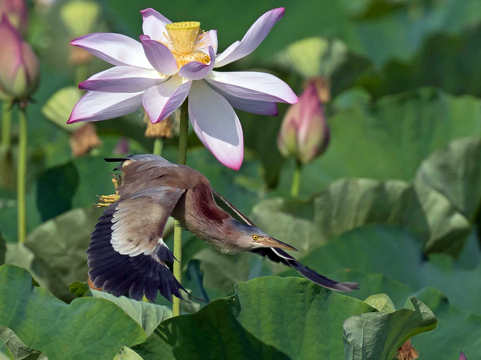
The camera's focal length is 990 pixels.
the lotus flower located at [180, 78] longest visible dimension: 0.3 meters.
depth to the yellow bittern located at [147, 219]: 1.1 meters.
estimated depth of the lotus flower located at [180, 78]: 1.3 meters.
